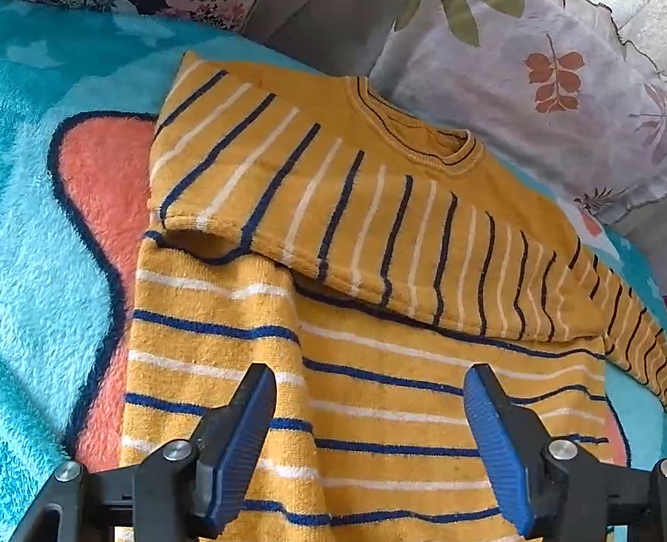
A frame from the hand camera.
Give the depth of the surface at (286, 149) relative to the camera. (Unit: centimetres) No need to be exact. 25
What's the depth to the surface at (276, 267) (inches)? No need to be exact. 8
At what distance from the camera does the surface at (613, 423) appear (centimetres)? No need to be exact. 29
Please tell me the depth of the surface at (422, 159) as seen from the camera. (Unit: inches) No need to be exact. 13
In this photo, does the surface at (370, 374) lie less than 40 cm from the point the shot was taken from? yes
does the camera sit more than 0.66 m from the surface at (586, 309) no
